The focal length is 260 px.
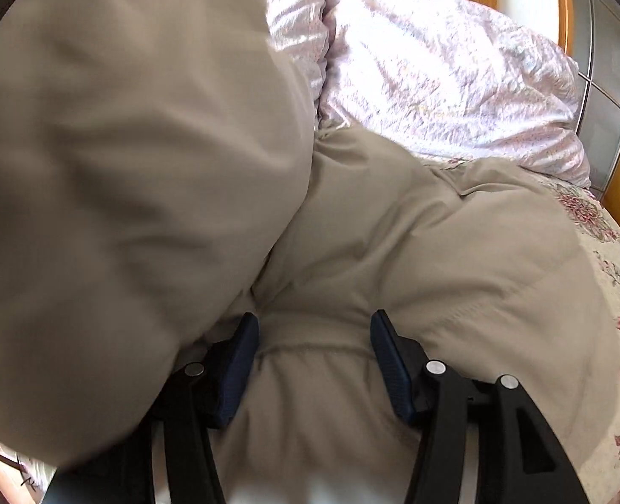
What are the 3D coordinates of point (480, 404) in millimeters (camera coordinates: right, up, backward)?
(51, -46, -57)

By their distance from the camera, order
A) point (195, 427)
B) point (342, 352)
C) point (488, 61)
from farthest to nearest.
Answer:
1. point (488, 61)
2. point (342, 352)
3. point (195, 427)

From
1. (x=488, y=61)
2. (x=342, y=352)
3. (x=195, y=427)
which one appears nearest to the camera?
(x=195, y=427)

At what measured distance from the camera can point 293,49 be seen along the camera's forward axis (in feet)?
1.044

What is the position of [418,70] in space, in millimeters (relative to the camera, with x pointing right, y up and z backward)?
(162, 274, -303)

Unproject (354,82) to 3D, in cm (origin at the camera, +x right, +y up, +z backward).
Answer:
(6.8, 26.4, -34.5)

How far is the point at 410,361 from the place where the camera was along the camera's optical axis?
0.078 metres

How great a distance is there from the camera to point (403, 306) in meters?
0.117

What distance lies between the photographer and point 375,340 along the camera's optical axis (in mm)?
103

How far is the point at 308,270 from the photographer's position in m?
0.120

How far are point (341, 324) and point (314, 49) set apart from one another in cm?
41.2

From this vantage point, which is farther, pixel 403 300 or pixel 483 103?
pixel 483 103

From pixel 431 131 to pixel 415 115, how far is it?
3.6cm

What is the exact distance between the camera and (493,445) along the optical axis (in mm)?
43

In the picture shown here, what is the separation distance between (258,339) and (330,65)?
0.430 metres

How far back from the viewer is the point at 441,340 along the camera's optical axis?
0.338 feet

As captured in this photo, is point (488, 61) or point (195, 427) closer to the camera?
point (195, 427)

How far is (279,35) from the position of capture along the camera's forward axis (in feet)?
1.001

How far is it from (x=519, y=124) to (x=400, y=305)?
424mm

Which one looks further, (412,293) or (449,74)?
(449,74)

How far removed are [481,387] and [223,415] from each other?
0.082 meters

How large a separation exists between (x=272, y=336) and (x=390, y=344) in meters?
0.054

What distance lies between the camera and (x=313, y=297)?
11.9 centimetres
